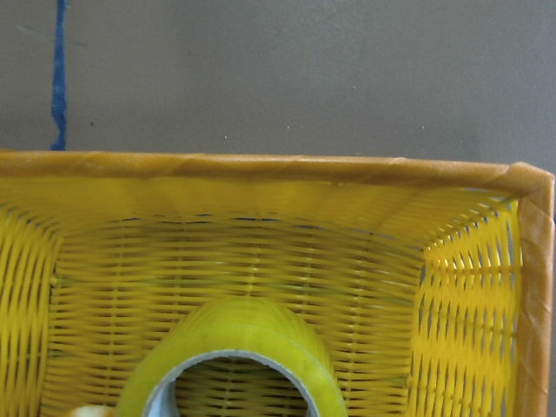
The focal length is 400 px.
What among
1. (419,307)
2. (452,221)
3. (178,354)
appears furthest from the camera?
(419,307)

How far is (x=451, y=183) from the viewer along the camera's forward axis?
177 millimetres

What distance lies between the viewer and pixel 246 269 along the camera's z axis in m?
0.230

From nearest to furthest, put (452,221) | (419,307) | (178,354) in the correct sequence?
(178,354) < (452,221) < (419,307)

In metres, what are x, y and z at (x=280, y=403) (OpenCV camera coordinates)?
(0.001, 0.112, 0.230)

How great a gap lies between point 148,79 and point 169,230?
9.5 centimetres

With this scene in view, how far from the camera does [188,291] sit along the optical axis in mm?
232

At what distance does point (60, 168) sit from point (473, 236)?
0.198 metres

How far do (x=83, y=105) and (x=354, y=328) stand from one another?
212 mm

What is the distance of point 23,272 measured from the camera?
0.218 m

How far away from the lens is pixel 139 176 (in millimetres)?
180

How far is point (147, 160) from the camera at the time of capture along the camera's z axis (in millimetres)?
177

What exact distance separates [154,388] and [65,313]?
89mm

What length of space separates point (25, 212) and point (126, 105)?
85 millimetres

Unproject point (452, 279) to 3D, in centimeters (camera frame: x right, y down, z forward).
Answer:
(9.1, 3.8, 21.2)

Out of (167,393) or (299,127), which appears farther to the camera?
(299,127)

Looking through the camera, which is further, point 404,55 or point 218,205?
point 404,55

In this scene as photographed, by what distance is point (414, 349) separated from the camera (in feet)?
0.750

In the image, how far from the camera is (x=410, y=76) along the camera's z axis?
0.793ft

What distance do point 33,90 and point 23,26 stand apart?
0.138 ft

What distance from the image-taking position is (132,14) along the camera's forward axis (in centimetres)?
25.0

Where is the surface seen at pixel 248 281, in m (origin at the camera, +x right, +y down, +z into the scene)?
(-0.018, 0.042, 0.230)

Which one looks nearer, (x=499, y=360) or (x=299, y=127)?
(x=499, y=360)
